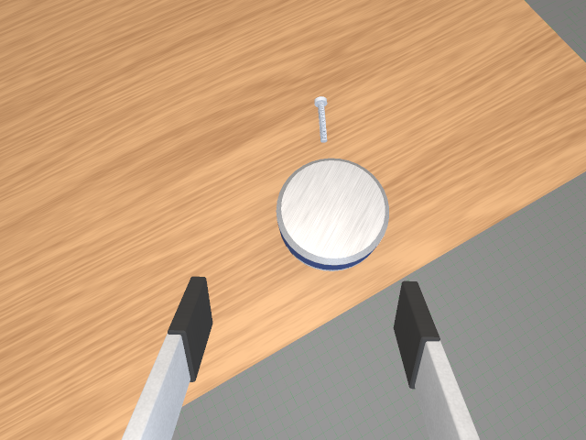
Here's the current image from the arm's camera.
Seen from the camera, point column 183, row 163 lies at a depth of 33 cm.
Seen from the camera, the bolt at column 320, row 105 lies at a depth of 33 cm.
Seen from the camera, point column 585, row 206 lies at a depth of 110 cm.
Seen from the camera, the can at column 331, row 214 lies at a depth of 27 cm.
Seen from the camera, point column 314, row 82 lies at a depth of 35 cm.
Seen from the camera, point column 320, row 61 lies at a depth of 36 cm.
